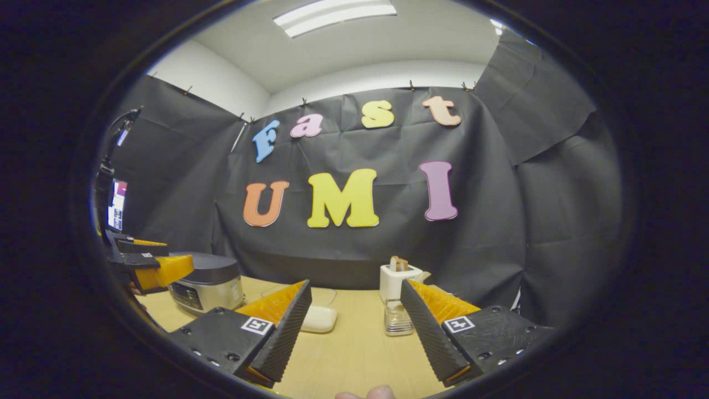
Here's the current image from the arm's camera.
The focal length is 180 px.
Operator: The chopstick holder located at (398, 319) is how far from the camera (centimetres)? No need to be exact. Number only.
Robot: 38
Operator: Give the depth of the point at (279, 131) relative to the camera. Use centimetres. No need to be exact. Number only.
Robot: 110
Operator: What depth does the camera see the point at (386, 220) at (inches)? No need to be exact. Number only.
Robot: 31
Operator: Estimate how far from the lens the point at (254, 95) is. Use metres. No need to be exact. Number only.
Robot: 1.57
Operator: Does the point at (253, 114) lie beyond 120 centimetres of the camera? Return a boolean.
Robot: True
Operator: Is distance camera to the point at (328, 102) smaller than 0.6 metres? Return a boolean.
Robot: False
